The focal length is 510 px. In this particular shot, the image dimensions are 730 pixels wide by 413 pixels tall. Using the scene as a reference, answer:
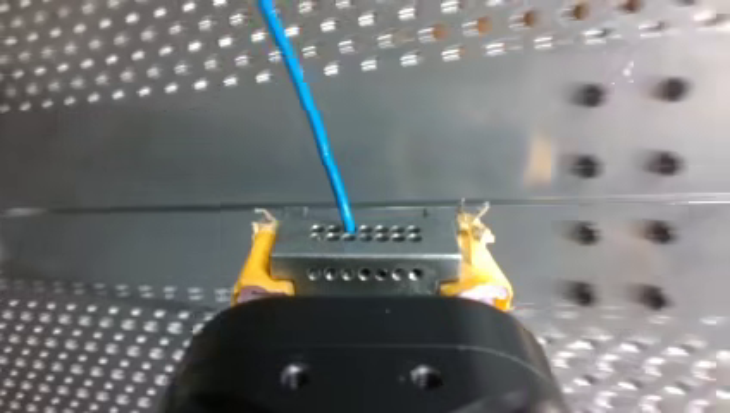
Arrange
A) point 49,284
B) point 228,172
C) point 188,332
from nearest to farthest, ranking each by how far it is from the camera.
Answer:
point 228,172 < point 188,332 < point 49,284

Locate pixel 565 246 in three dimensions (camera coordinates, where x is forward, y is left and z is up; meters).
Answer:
(0.241, -0.095, -0.016)

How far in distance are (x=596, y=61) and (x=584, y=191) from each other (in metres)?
0.056

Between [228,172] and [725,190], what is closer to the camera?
[725,190]

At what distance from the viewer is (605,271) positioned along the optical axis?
238mm

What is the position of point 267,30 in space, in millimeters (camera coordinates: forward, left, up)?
(264, 49, 93)

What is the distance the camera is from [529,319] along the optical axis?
25.7 centimetres

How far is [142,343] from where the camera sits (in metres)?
0.358

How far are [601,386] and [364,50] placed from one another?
0.201m

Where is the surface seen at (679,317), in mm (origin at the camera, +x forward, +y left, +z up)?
(233, -142, -47)

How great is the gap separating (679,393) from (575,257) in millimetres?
80

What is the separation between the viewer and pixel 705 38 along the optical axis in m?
0.201

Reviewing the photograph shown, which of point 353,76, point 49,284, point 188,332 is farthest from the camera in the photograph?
point 49,284

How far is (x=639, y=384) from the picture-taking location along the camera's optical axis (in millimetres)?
247

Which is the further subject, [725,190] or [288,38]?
[288,38]

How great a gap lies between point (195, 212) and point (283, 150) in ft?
0.244

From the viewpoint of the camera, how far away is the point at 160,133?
305mm

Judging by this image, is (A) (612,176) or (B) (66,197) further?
(B) (66,197)

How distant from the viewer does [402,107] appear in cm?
25.0

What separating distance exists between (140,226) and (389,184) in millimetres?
171

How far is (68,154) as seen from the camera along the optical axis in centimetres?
33.6

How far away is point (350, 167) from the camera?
0.881ft

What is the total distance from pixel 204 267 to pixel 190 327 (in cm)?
4.7
